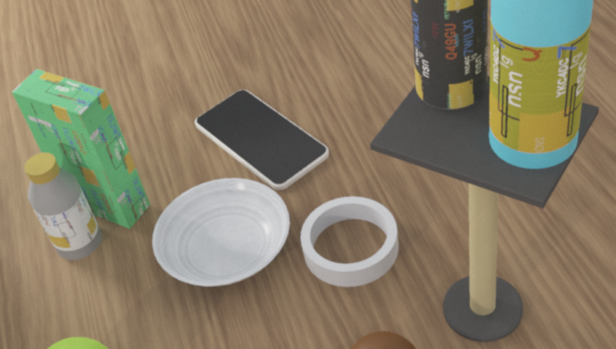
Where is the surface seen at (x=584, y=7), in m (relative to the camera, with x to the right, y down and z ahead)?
(0.163, -0.098, 0.529)

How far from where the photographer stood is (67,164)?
0.914 meters

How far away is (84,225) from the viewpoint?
0.906 meters

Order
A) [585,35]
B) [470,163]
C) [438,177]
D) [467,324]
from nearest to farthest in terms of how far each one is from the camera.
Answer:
[585,35] → [470,163] → [467,324] → [438,177]

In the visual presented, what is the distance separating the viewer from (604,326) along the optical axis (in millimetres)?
789

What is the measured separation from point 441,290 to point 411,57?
34.4cm

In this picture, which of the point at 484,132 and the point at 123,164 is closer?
the point at 484,132

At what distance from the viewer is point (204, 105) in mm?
1068

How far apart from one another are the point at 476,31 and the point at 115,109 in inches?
23.01

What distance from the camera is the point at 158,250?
0.886m

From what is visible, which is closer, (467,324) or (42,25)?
(467,324)

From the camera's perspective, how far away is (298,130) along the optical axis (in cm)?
100.4

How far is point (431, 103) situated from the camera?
2.178 feet

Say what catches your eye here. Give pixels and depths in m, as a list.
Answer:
- bowl (221, 232): 0.921 m

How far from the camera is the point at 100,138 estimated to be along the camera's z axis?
33.97 inches

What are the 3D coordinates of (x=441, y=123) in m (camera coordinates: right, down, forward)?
(0.098, -0.038, 0.658)

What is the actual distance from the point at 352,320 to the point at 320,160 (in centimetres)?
20.8

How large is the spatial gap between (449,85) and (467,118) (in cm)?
3.1
